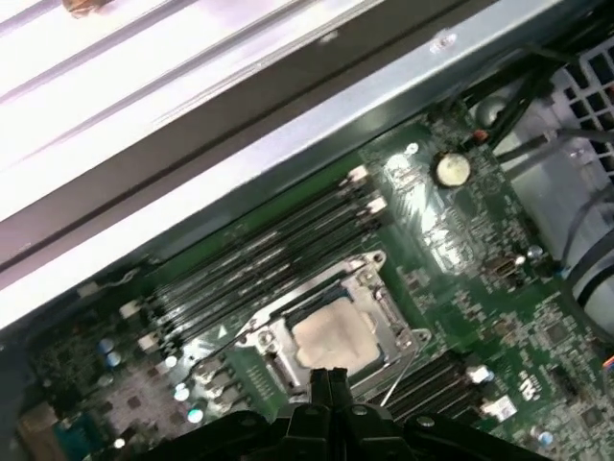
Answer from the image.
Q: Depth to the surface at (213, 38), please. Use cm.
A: 23.9 cm
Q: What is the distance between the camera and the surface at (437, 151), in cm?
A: 23.5 cm
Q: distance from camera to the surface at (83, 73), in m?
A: 0.234 m
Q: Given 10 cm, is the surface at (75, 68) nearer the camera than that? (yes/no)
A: no
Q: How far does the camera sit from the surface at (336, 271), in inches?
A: 9.0 in
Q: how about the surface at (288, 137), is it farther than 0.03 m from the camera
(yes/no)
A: yes
